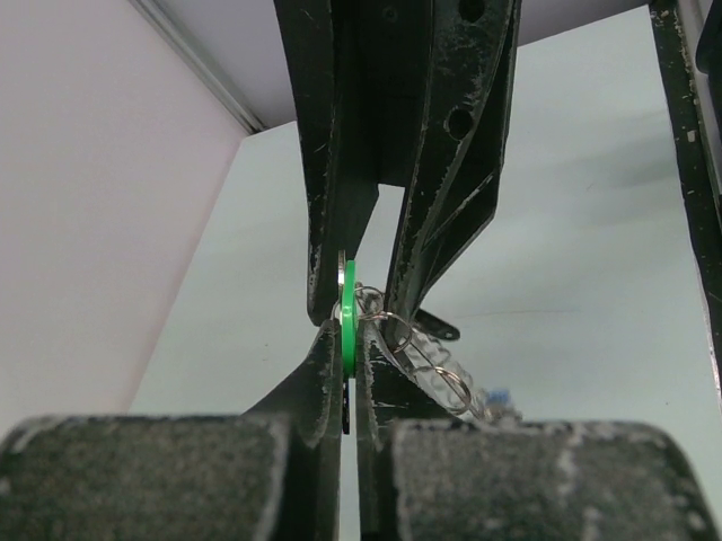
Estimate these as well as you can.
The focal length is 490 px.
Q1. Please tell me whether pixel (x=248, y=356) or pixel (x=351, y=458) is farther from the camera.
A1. Pixel (x=248, y=356).

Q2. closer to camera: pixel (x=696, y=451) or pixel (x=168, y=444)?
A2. Pixel (x=168, y=444).

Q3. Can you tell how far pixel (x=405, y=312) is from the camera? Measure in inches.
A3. 7.0 inches.

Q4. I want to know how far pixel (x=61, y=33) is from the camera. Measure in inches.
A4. 26.7 inches.

